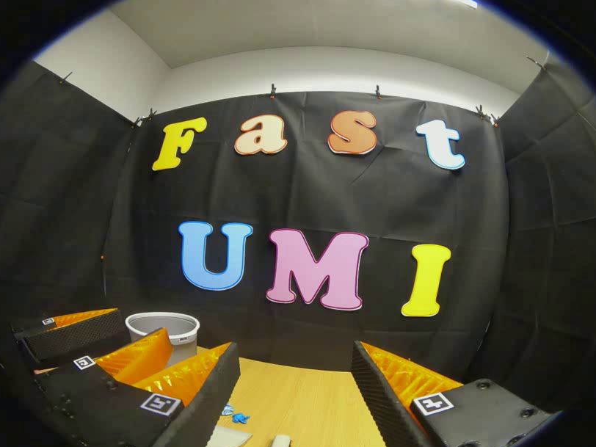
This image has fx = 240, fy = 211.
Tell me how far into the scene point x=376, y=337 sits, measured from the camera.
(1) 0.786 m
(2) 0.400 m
1
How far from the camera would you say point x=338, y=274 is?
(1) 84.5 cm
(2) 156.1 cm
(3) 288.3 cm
1
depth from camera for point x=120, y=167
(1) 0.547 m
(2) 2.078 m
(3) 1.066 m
3
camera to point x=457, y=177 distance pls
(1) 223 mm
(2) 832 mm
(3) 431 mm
2
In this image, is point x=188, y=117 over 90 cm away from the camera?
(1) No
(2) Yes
2
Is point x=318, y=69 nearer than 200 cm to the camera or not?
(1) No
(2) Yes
2
